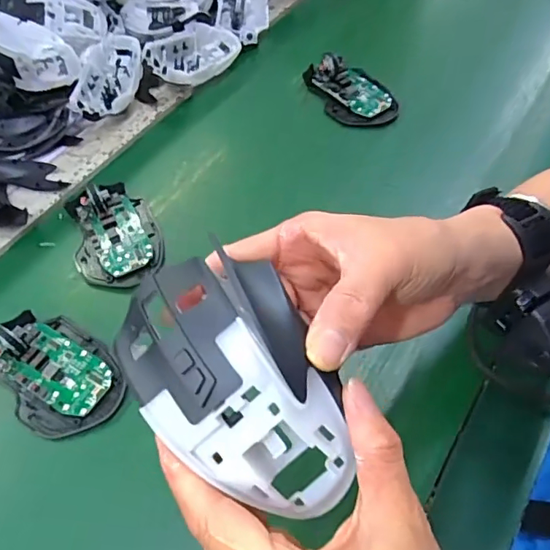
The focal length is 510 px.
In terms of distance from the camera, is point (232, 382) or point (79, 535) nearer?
point (232, 382)

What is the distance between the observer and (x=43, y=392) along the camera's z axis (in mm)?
366

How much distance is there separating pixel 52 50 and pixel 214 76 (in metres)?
0.171

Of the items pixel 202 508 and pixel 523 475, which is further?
pixel 523 475

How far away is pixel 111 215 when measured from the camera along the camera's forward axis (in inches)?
18.06

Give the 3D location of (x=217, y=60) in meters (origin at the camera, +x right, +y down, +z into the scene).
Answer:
(-0.063, -0.235, 0.558)

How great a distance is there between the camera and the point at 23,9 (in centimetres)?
54.6

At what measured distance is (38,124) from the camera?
20.78 inches

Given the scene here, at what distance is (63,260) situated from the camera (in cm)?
44.4

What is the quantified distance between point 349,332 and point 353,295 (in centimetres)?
1.5

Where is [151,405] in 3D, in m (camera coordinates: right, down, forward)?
(-0.048, 0.050, 0.196)

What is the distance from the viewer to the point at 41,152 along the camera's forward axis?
52.4cm

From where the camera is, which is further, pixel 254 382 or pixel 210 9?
pixel 210 9

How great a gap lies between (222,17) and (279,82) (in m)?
0.137

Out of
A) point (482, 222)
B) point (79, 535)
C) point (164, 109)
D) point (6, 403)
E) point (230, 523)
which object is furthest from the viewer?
point (164, 109)

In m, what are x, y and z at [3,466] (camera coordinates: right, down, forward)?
(-0.186, 0.131, 0.347)

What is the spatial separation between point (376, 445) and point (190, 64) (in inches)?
20.16

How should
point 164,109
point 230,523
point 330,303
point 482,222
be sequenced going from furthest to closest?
point 164,109, point 482,222, point 330,303, point 230,523

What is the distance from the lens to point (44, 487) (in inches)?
13.34

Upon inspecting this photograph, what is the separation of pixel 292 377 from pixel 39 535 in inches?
9.46

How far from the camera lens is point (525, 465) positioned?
33.8 cm

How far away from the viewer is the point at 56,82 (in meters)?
0.544
